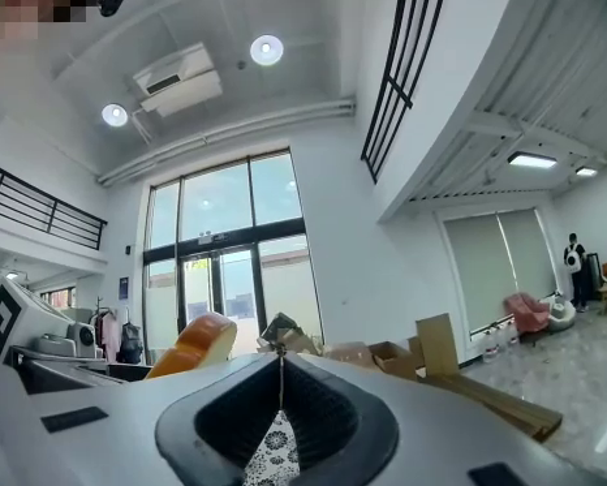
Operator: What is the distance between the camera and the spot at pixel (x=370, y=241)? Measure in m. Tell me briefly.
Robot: 3.11 m or so.
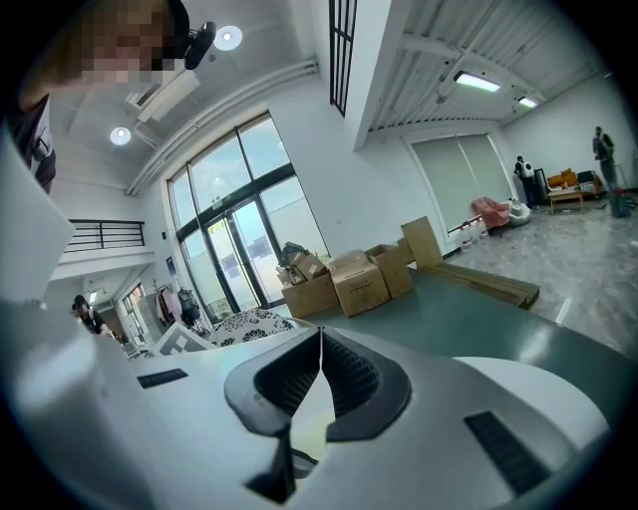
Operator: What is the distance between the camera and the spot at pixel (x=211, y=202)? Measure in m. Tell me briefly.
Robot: 2.96 m or so.
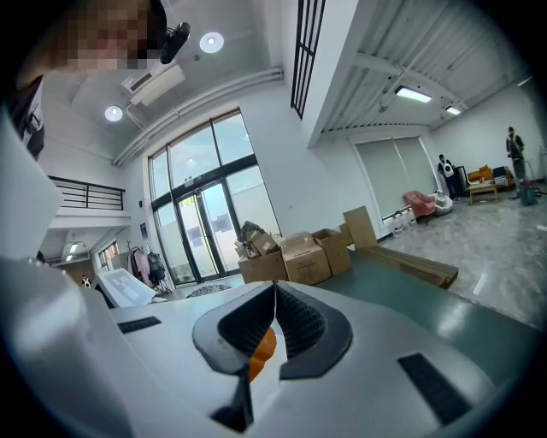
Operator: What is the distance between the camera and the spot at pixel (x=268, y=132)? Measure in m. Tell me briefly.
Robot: 2.74 m or so.
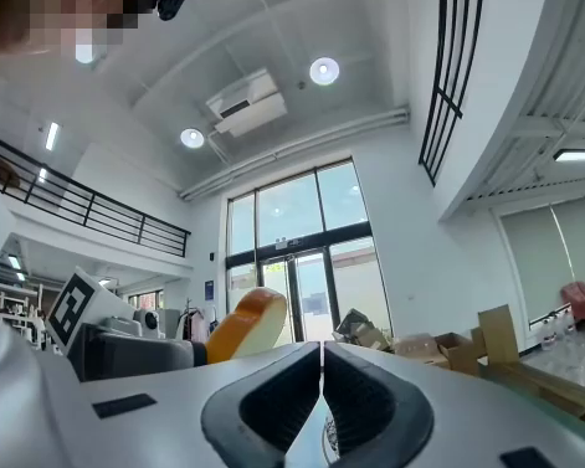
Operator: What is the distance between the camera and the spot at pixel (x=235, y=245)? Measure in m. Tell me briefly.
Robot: 4.72 m or so.
